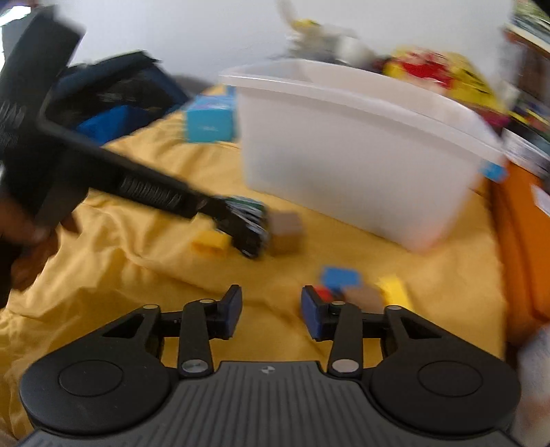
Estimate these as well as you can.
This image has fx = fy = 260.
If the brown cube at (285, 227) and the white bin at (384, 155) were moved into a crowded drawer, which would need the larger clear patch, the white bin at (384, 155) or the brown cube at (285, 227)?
the white bin
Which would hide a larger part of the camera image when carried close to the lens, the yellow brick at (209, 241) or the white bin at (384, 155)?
the white bin
